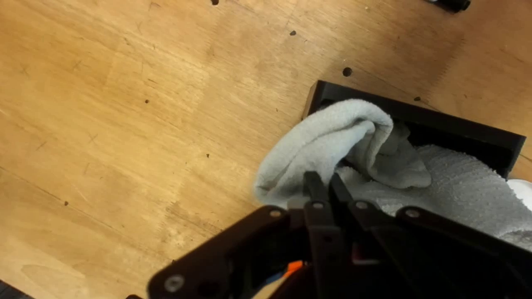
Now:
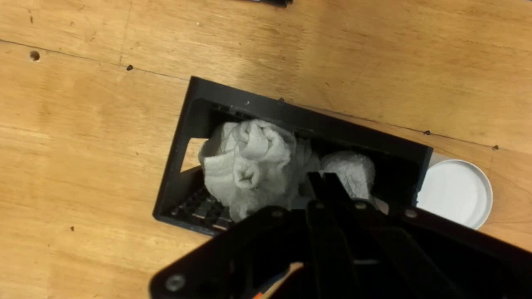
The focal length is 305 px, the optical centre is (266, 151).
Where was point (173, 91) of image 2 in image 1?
[324, 64]
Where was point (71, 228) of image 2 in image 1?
[207, 155]
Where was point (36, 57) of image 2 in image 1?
[215, 2]
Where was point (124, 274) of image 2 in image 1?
[238, 203]
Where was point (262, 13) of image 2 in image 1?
[430, 13]
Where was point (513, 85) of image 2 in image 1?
out of view
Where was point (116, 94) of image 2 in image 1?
[274, 53]
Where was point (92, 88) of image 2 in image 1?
[255, 42]
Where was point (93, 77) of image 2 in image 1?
[259, 33]
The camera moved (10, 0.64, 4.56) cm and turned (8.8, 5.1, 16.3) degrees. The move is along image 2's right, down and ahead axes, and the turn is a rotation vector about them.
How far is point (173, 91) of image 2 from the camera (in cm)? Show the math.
In image 1: (324, 64)
Lens distortion: small
With the camera's turn undone = (324, 64) rotated by (-8.8, -5.1, -16.3) degrees = (276, 105)
Shift in x = 276 - 173 = 103 px
Pixels from centre = 276 - 266 = 10 px
Depth = (focal length * move right - pixels from centre * move ahead) / shift = (305 * 10 - 10 * 4.56) / 103 = (3050 - 45.6) / 103 = 3004.4 / 103 = 29.2 cm
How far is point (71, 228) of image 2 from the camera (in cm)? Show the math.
In image 1: (207, 155)
Lens distortion: small
With the camera's turn undone = (207, 155) rotated by (-8.8, -5.1, -16.3) degrees = (188, 223)
Shift in x = 188 - 71 = 117 px
Pixels from centre = 188 - 266 = -78 px
Depth = (focal length * move right - pixels from centre * move ahead) / shift = (305 * 10 - (-78) * 4.56) / 117 = (3050 - (-355.68)) / 117 = 3405.68 / 117 = 29.1 cm
